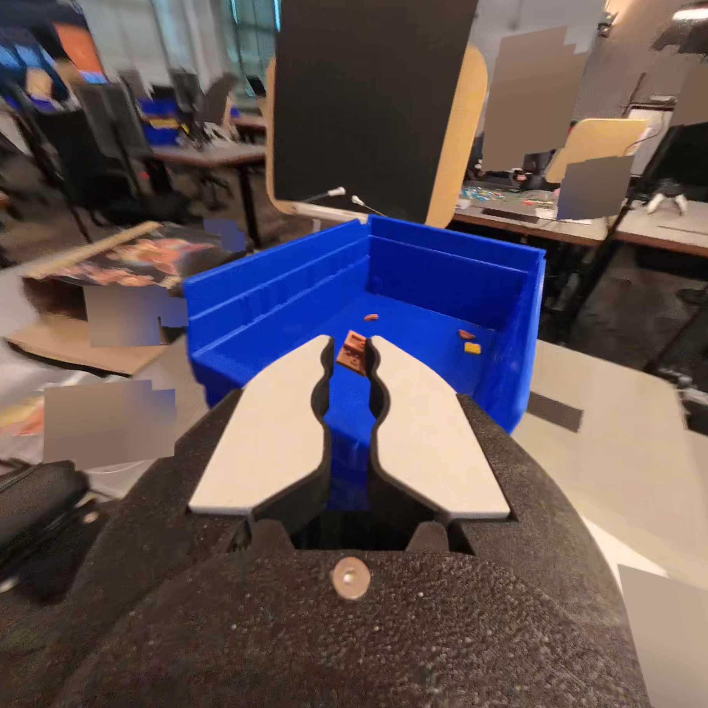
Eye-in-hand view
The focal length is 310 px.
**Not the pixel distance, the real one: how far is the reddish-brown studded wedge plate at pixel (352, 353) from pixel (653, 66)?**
6848 mm

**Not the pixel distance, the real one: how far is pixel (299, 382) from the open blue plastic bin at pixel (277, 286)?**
206 mm

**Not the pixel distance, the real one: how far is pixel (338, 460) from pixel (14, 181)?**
5948 mm

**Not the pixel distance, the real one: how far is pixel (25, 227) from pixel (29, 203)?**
818 mm

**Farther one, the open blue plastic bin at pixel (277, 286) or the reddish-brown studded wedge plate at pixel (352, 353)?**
the open blue plastic bin

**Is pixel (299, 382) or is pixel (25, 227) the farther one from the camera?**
pixel (25, 227)

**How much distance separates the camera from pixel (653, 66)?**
4242 mm

